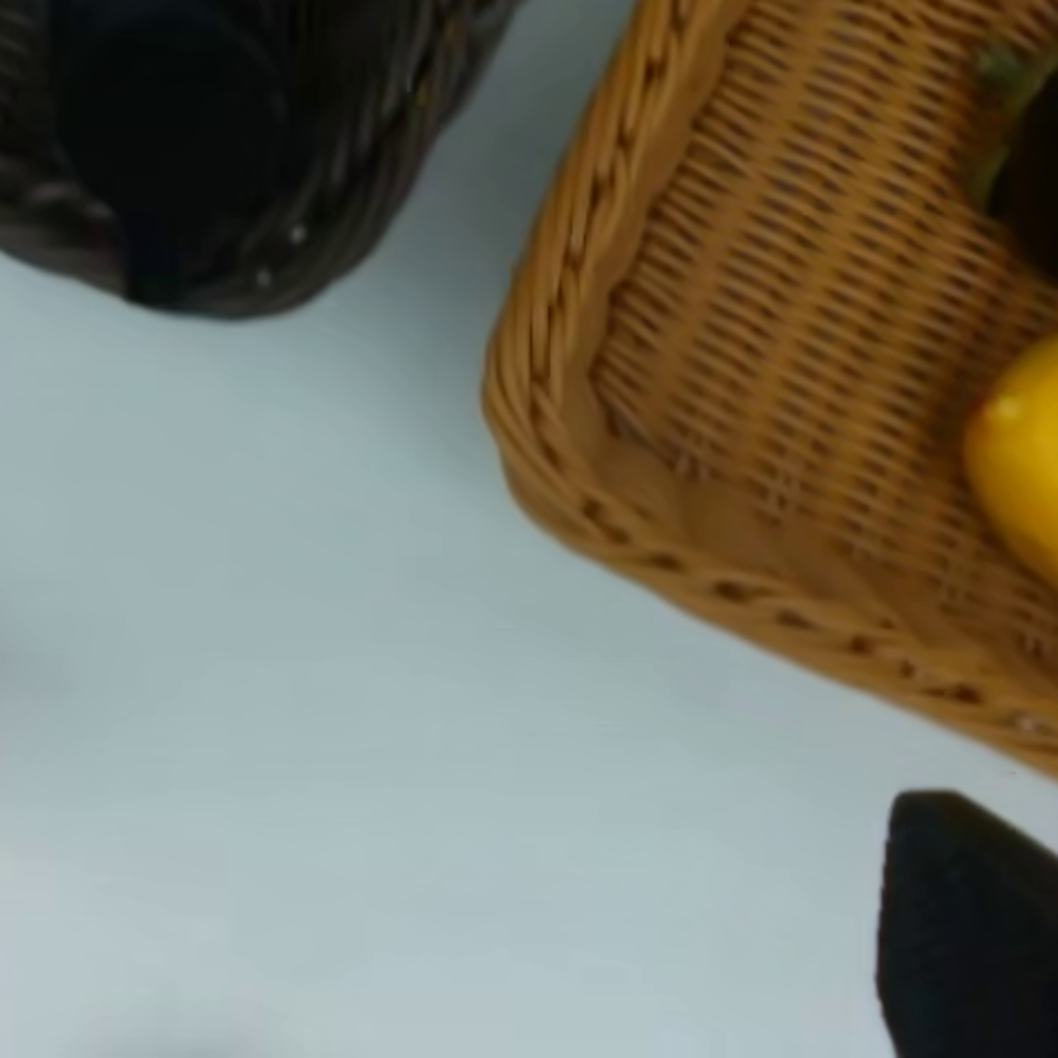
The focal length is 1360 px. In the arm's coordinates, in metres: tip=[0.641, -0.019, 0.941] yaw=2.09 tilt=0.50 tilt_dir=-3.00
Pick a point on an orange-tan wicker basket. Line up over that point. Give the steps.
Orange-tan wicker basket: pixel (730, 320)
Where the gripper would land: (181, 710)
Gap right in the picture ~ 0.125 m
Gap up in the picture ~ 0.092 m
Picture right, in the arm's axes = (cos(yaw), sin(yaw)) = (cos(2.09), sin(2.09)) = (-0.496, 0.868)
Picture up, in the arm's axes = (-sin(yaw), cos(yaw)) = (-0.868, -0.496)
Move = gap right * picture right + gap up * picture up = 0.125 * (-0.496, 0.868) + 0.092 * (-0.868, -0.496) = (-0.142, 0.063) m
Goal = tip + move = (0.641, -0.019) + (-0.142, 0.063) = (0.499, 0.044) m
Distance to move = sqrt((-0.142)**2 + 0.063**2) = 0.155 m
Lined up to begin with (within 0.02 m)? 0.155 >= 0.02, so no
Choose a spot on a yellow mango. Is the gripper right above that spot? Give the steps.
Yellow mango: pixel (1032, 455)
Where the gripper would land: (181, 710)
Gap right in the picture ~ 0.169 m
Gap up in the picture ~ 0.056 m
Picture right, in the arm's axes = (cos(yaw), sin(yaw)) = (cos(2.09), sin(2.09)) = (-0.496, 0.868)
Picture up, in the arm's axes = (-sin(yaw), cos(yaw)) = (-0.868, -0.496)
Move = gap right * picture right + gap up * picture up = 0.169 * (-0.496, 0.868) + 0.056 * (-0.868, -0.496) = (-0.132, 0.119) m
Goal = tip + move = (0.641, -0.019) + (-0.132, 0.119) = (0.509, 0.100) m
Distance to move = sqrt((-0.132)**2 + 0.119**2) = 0.178 m
Lined up (within 0.02 m)? 0.178 >= 0.02, so no
